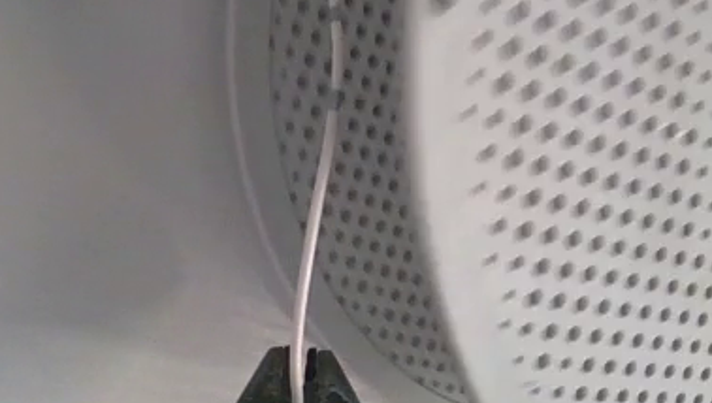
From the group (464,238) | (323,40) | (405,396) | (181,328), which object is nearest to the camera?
(464,238)

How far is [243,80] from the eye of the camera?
0.166 meters

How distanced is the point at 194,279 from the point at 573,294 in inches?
3.24

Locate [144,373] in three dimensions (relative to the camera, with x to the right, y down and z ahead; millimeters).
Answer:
(-45, 37, 169)

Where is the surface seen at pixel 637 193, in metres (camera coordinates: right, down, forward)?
(0.042, -0.001, 0.124)

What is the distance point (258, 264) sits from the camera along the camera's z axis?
17.6 cm

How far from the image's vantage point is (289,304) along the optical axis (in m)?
0.182

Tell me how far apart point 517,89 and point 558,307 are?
3.3 centimetres

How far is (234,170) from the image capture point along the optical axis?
17.0 cm

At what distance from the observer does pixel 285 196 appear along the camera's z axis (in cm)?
17.2

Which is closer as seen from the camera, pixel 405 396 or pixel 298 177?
pixel 298 177

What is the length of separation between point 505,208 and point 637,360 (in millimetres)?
38

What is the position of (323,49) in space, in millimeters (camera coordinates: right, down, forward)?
(-6, -27, 150)

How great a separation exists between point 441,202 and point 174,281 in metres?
0.079

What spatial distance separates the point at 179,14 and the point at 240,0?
0.013 m

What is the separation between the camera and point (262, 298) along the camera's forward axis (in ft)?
0.586

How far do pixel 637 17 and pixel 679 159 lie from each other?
0.076 feet

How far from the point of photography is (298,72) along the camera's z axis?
0.157 m

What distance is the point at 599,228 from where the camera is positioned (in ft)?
0.401

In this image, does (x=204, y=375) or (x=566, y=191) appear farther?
(x=204, y=375)

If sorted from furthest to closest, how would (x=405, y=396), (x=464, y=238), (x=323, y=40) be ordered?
1. (x=405, y=396)
2. (x=323, y=40)
3. (x=464, y=238)

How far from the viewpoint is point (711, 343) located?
139 mm

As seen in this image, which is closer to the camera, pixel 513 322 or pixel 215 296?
pixel 513 322
